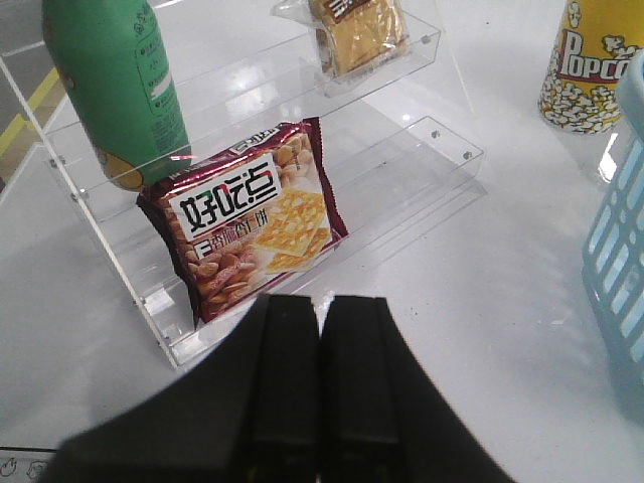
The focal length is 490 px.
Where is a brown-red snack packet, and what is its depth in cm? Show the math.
Position in the image: (247, 226)
Edges: (172, 257), (328, 181)
Span in pixels = √((328 − 172)² + (257 − 181)²) = 174 px
True span ≈ 13.6 cm
Depth = focal length × true span / span in pixels = 490 × 13.6 / 174 = 38.3 cm
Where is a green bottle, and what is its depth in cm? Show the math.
Position in the image: (116, 82)
Edges: (71, 101), (170, 73)
Span in pixels = √((170 − 71)² + (101 − 73)²) = 103 px
True span ≈ 6.2 cm
Depth = focal length × true span / span in pixels = 490 × 6.2 / 103 = 29.5 cm
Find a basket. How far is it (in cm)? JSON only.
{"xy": [619, 273], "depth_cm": 36.3}
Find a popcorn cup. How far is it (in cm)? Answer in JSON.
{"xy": [589, 70], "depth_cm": 49.9}
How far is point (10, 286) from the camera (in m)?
0.432
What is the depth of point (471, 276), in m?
0.432
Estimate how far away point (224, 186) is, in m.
0.344
